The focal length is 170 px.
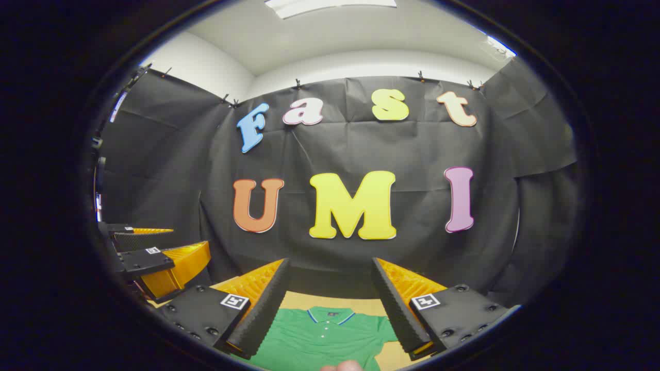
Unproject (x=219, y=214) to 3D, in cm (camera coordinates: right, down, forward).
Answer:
(-63.1, 15.6, 77.2)

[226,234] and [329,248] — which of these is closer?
[329,248]

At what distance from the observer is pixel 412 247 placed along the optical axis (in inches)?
22.31

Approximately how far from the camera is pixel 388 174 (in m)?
0.66

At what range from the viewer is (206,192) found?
81.4 centimetres

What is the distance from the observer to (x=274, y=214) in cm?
72.4

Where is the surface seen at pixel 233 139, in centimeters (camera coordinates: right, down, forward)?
(-64.5, -38.0, 90.8)

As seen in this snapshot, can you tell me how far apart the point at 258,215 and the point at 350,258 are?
1.597 feet

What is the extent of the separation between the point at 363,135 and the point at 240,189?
0.71 m

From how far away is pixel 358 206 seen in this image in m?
0.66

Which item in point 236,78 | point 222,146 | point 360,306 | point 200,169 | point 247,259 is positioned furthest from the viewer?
point 236,78

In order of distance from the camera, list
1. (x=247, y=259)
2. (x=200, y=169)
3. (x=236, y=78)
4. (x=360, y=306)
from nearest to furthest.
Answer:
1. (x=360, y=306)
2. (x=247, y=259)
3. (x=200, y=169)
4. (x=236, y=78)

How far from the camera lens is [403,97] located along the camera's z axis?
2.424 ft

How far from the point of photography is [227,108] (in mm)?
994

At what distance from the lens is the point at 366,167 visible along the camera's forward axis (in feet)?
2.27

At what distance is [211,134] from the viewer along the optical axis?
88.1 cm

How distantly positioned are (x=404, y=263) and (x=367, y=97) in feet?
3.18

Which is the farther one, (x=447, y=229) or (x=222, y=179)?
(x=222, y=179)

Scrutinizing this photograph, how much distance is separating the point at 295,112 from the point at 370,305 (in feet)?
3.90

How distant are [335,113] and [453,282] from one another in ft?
3.80

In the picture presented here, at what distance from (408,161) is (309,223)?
527 mm

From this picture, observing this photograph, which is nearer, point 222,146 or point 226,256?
point 226,256

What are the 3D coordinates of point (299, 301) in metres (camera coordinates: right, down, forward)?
(-0.140, 0.560, 0.561)
